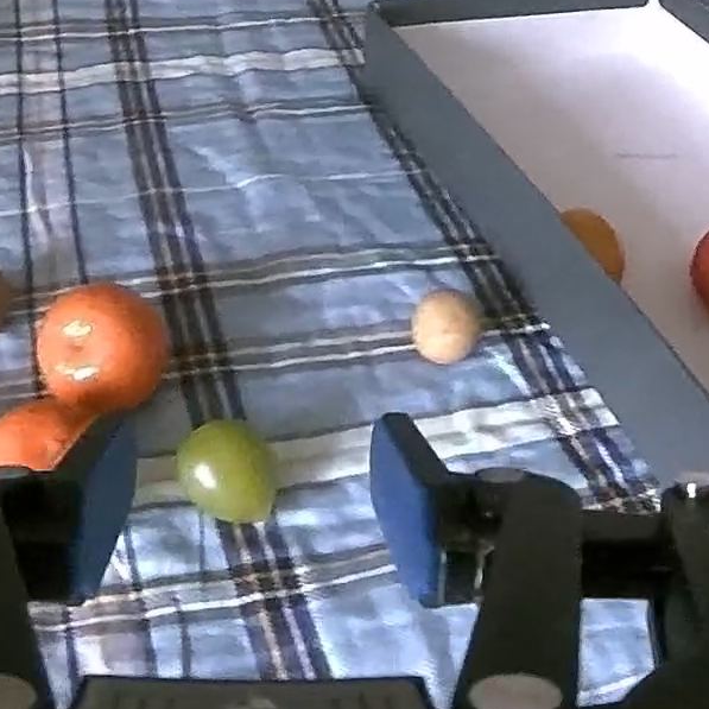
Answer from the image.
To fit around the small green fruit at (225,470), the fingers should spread 0.03m.
